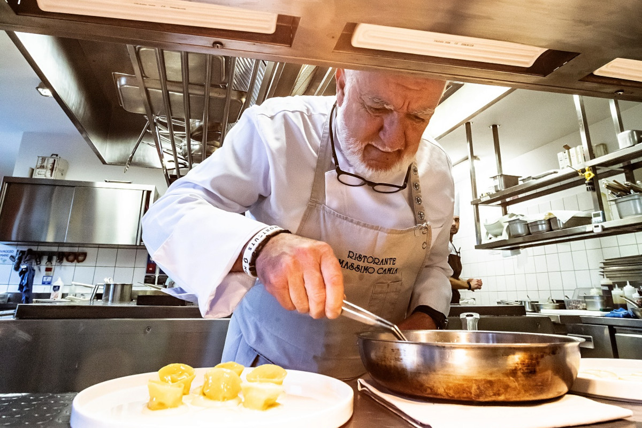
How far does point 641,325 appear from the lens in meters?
2.36

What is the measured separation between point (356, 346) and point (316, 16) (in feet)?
2.63

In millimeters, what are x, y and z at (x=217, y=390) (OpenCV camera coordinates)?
(-151, 258, 566)

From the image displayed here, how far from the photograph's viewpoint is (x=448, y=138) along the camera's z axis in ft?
15.0

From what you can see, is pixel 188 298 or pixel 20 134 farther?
pixel 20 134

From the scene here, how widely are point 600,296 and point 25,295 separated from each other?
18.5 feet

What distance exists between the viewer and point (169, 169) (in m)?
3.67

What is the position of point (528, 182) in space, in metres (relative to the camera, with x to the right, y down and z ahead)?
(1.79, -0.27, 3.34)

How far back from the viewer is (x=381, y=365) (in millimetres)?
583

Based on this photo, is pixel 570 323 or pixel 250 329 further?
pixel 570 323

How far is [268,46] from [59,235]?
4.59m

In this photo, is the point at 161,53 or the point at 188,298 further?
the point at 161,53

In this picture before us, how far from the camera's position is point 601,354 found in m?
2.58

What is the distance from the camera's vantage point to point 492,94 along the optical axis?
2828 millimetres

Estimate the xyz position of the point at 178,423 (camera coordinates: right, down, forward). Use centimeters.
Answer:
(-16, 24, 45)

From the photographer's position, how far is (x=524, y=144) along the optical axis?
4.65 meters

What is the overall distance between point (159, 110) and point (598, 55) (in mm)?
2065

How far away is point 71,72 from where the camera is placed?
207 centimetres

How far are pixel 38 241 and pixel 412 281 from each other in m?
4.51

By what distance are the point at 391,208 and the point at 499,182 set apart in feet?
9.95

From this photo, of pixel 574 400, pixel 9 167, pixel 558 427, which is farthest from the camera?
pixel 9 167

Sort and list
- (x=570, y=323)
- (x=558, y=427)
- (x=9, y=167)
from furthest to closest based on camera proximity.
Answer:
(x=9, y=167), (x=570, y=323), (x=558, y=427)

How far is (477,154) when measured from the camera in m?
5.16
